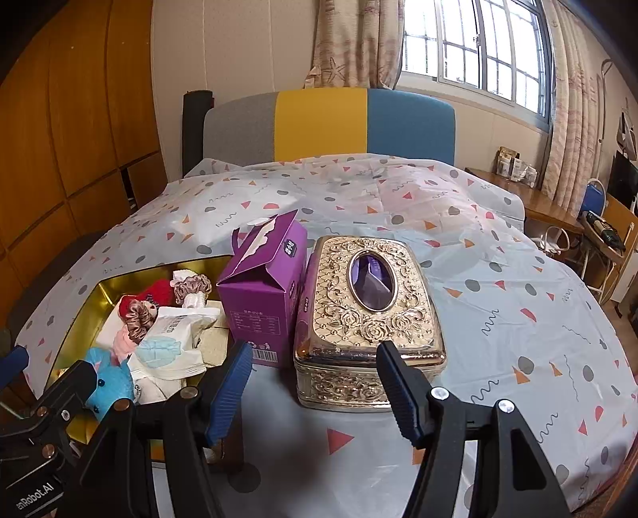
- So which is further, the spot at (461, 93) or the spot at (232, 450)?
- Farther: the spot at (461, 93)
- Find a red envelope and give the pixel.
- I'd need a view that shows the red envelope, and this one doesn't.
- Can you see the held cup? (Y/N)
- N.
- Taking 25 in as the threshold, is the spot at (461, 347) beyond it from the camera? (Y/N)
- N.
